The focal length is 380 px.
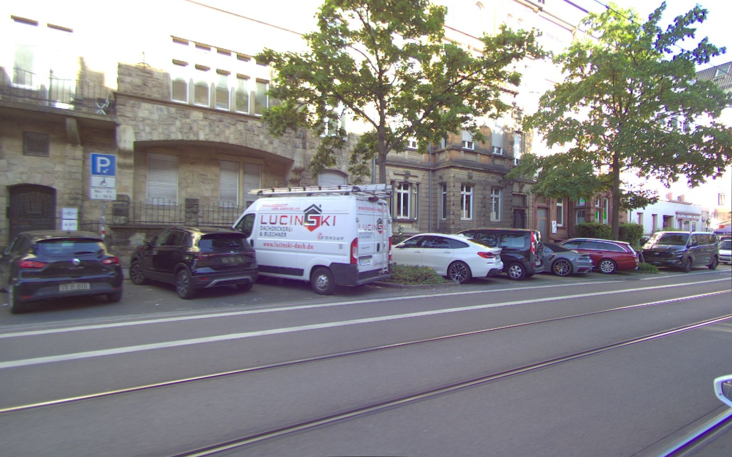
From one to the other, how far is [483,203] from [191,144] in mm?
15529

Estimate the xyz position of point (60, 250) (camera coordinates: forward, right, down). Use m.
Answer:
(7.07, -5.81, 0.35)

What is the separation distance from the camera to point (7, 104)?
11538 millimetres

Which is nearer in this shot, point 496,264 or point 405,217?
point 496,264

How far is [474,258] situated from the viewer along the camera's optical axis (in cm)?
1190

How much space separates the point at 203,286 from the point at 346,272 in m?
3.71

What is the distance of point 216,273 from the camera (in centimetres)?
837

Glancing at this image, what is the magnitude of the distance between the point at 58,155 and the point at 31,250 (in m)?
8.53

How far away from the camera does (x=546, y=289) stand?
34.7 feet

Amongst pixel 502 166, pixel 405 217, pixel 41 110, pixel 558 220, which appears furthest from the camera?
pixel 558 220

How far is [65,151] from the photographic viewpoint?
42.6ft

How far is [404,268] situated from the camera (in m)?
11.4

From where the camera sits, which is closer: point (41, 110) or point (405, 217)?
point (41, 110)

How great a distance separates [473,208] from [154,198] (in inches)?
630

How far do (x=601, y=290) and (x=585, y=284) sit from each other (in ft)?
5.08

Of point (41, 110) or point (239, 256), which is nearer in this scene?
point (239, 256)

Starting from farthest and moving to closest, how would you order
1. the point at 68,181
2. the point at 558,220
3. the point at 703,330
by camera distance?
the point at 558,220
the point at 68,181
the point at 703,330

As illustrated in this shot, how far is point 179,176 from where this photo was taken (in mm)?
15145

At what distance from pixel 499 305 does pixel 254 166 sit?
12.7 metres

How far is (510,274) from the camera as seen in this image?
528 inches

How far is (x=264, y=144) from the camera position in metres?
15.6

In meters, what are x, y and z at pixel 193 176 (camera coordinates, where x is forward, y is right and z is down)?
(15.44, -7.20, -2.16)

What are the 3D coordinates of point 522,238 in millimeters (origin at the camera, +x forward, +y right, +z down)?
(13392, 5483, 270)
